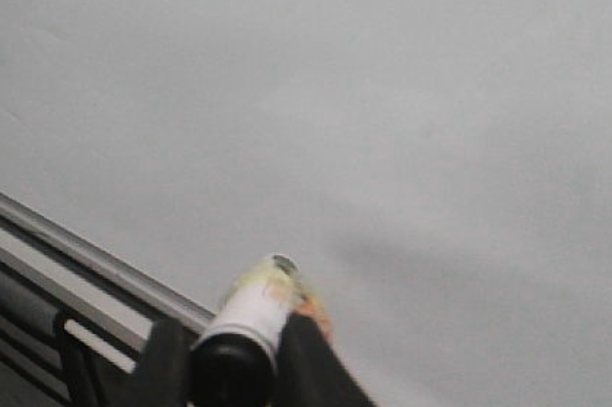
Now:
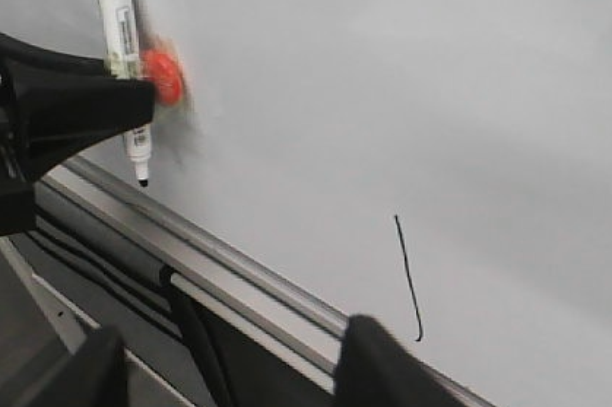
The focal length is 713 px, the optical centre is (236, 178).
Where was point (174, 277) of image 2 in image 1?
[69, 324]
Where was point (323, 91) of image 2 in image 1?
[247, 63]
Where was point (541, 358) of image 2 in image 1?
[444, 346]
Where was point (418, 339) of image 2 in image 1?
hidden
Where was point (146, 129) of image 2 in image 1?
moved
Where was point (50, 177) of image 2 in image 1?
out of view
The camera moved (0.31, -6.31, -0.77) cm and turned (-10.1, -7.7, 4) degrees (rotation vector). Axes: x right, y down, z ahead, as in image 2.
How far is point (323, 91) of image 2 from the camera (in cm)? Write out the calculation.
Same point in image 1: (247, 63)
Lens distortion: small
Corrected for the turn = (247, 63) rotated by (10.1, 7.7, -4) degrees = (333, -77)
Disparity in y = -77 - 91 = -168 px
Pixels from centre = -77 - 178 = -255 px
Depth = (focal length · move down - pixels from centre · move ahead) / disparity = (713 · (-6.31) - (-255) · (-0.77)) / (-168) = (-4499.03 - 196.35) / (-168) = -4695.38 / (-168) = 27.9 cm
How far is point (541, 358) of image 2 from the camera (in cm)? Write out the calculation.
Same point in image 1: (444, 346)
Lens distortion: small
Corrected for the turn = (444, 346) rotated by (10.1, 7.7, -4) degrees = (554, 204)
Disparity in y = 204 - 358 = -154 px
Pixels from centre = 204 - 178 = 26 px
Depth = (focal length · move down - pixels from centre · move ahead) / disparity = (713 · (-6.31) - 26 · (-0.77)) / (-154) = (-4499.03 - (-20.02)) / (-154) = -4479.01 / (-154) = 29.1 cm
